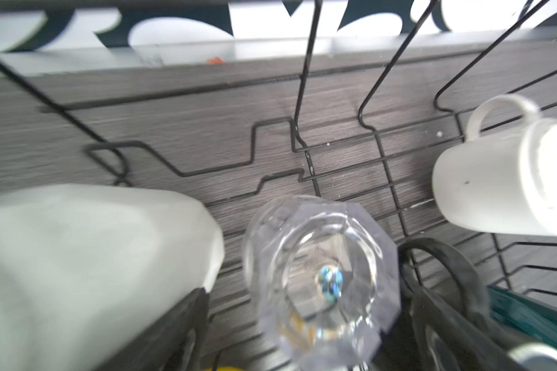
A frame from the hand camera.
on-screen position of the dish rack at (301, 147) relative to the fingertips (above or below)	above
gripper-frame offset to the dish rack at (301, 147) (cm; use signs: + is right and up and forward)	-0.4, 2.1, 14.1
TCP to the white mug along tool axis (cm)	6.9
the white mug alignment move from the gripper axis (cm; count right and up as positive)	14.8, 2.0
